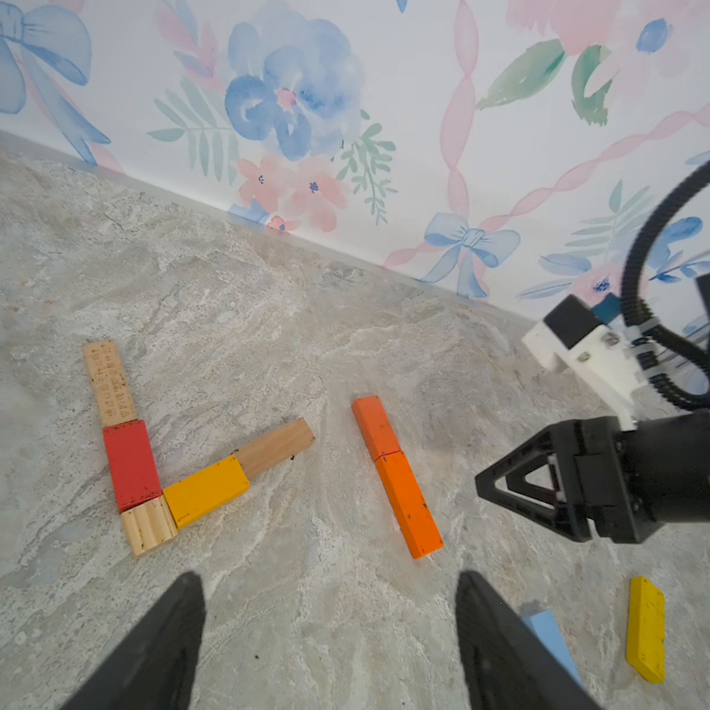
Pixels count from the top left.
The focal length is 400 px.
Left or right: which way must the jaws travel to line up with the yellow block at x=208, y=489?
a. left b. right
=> a
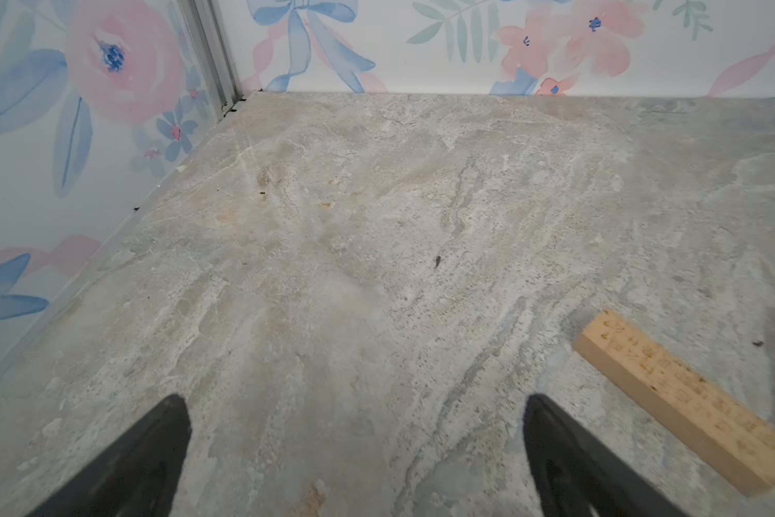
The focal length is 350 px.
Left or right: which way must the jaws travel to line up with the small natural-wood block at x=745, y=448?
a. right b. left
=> a
